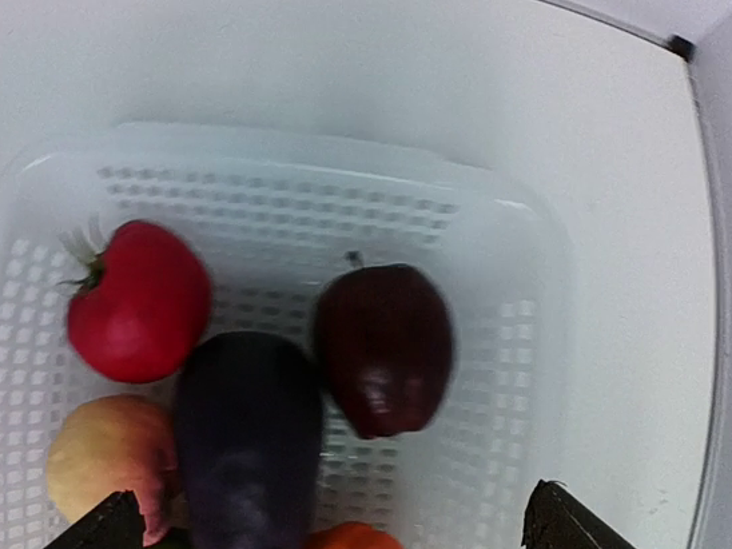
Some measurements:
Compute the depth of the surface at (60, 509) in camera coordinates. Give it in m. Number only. 0.171
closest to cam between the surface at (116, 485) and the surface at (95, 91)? surface at (116, 485)
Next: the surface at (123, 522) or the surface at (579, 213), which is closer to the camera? surface at (123, 522)
